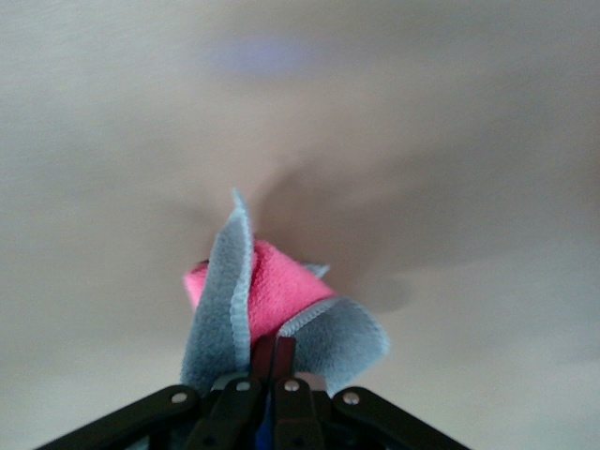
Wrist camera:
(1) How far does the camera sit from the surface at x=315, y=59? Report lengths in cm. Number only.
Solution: 15.1
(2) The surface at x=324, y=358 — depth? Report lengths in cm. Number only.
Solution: 16.5
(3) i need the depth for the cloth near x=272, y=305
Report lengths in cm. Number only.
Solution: 16.2
